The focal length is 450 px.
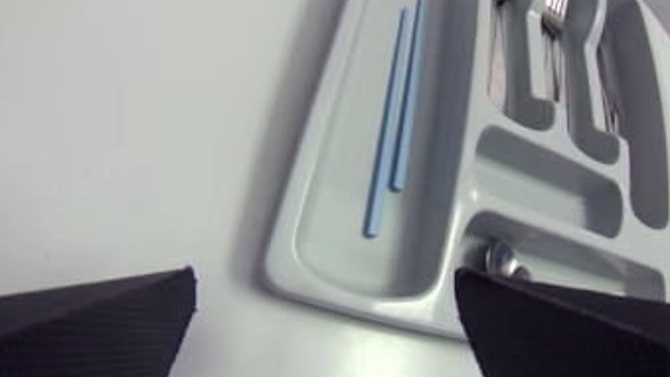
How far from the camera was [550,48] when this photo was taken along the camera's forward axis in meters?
0.356

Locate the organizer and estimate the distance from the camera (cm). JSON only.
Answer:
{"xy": [333, 178], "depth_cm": 25.4}

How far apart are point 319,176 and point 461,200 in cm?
7.9

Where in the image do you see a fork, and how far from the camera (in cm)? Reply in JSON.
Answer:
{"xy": [554, 14], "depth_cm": 35.9}

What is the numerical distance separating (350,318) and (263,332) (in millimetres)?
46

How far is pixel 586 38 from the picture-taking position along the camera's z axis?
1.112ft

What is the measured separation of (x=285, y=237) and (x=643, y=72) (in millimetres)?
358

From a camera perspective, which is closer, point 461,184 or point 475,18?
point 461,184

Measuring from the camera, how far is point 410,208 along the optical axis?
0.259m

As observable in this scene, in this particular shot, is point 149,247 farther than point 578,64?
No

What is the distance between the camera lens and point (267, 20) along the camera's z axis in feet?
0.924

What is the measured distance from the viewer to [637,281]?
276 mm

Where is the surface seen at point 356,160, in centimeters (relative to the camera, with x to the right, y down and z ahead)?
(1.3, -1.6, 26.3)

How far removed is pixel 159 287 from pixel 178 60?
20.6 centimetres

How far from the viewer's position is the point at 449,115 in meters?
0.264

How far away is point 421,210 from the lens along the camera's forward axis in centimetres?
25.5

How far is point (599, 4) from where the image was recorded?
1.085 feet

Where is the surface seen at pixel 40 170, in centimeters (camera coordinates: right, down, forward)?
(-16.1, -0.8, 20.9)

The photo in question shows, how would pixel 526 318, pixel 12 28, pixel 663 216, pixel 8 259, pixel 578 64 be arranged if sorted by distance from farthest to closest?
1. pixel 578 64
2. pixel 663 216
3. pixel 12 28
4. pixel 8 259
5. pixel 526 318
